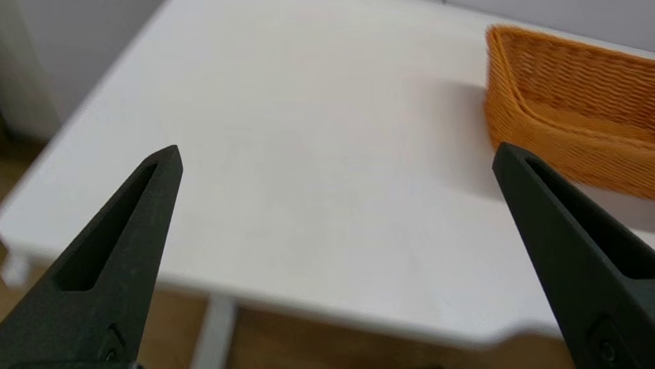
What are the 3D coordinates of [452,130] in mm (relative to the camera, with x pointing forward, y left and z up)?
(505, -149, 65)

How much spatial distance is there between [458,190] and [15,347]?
424mm

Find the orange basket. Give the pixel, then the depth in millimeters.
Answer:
[599,112], 570 millimeters

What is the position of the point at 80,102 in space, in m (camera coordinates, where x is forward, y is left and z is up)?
(0.988, 0.600, 0.198)

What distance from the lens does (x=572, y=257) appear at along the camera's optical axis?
0.091 metres

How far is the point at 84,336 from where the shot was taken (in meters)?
0.064

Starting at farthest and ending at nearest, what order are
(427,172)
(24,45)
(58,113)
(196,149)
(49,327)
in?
(58,113), (24,45), (427,172), (196,149), (49,327)

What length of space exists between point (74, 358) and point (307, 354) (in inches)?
38.35

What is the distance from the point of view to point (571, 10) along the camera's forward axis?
0.719 meters

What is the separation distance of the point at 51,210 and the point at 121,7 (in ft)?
1.998

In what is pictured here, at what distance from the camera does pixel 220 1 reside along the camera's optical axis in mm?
579

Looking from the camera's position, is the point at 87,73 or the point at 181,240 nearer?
the point at 181,240

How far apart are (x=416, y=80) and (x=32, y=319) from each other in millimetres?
543

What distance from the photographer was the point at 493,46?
485mm

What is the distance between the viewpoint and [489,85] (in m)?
0.505

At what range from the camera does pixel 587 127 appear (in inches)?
21.94

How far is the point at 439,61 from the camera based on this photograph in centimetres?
60.3

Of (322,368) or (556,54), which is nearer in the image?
(556,54)

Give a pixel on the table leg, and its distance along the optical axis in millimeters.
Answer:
(210, 344), 934 millimeters
